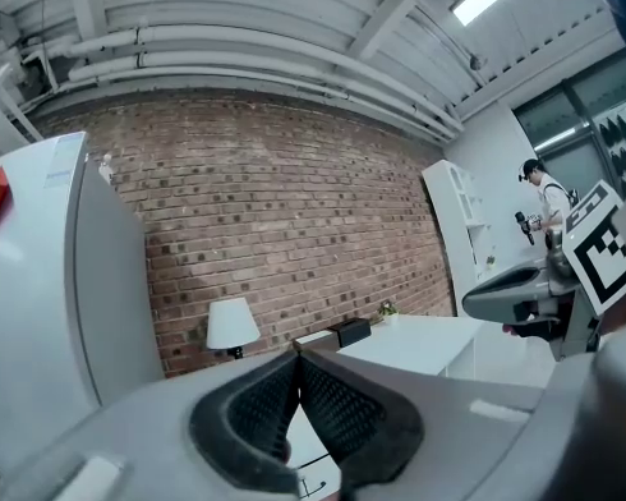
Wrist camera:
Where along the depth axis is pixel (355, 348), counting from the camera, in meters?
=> The z-distance from the camera to pixel (355, 348) is 0.892 m.
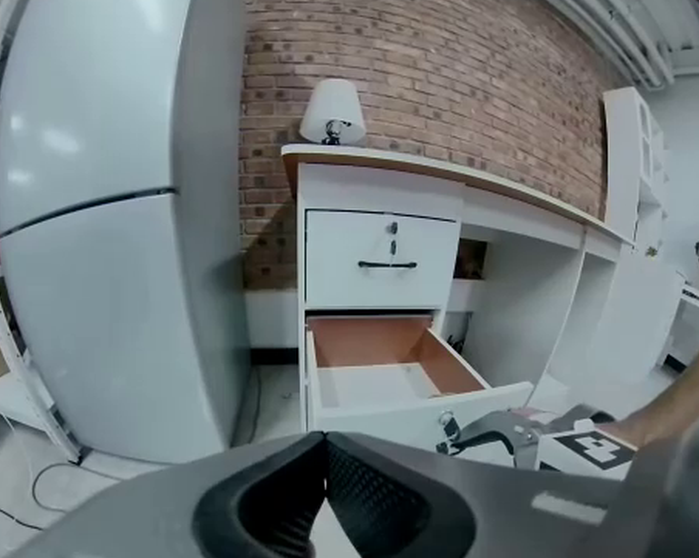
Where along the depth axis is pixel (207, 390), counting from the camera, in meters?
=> The z-distance from the camera to pixel (207, 390) is 0.398 m.
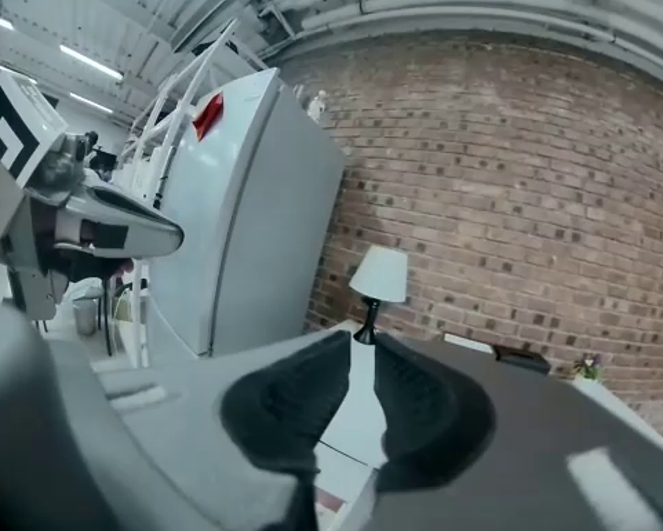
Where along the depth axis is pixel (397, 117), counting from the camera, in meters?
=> The z-distance from the camera to pixel (397, 117) is 0.860 m.
